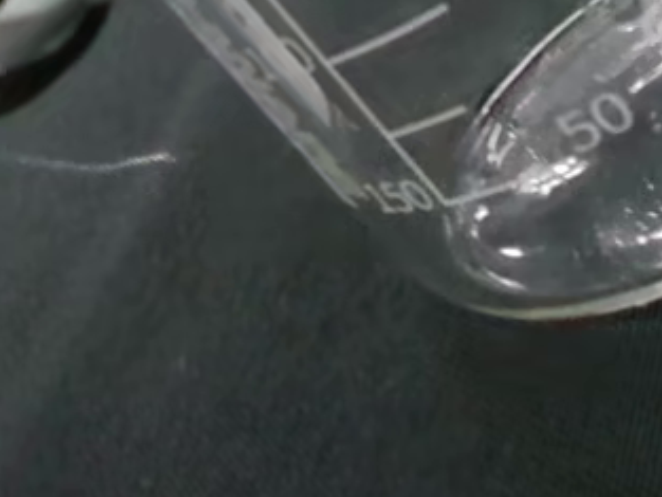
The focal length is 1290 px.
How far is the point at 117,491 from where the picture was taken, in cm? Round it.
16 cm or so.
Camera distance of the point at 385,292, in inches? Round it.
It's roughly 6 in from the lens.
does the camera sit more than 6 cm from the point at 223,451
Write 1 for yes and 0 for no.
1
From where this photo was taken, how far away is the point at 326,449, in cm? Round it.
The depth is 14 cm.
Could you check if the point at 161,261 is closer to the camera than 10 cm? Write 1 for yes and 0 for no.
0
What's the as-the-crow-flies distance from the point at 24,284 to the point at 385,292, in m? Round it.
Around 0.08 m.
